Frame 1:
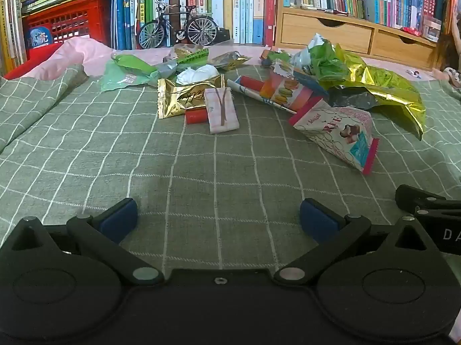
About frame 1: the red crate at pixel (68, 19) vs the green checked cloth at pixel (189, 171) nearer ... green checked cloth
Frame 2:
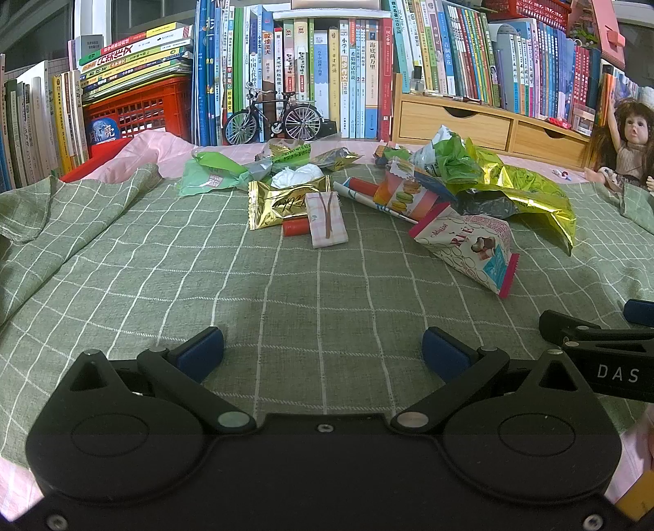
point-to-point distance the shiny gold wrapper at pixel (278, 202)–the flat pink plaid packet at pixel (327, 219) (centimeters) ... 4.5
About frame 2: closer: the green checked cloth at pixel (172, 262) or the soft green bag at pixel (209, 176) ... green checked cloth
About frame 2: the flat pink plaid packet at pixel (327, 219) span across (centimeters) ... 2.5
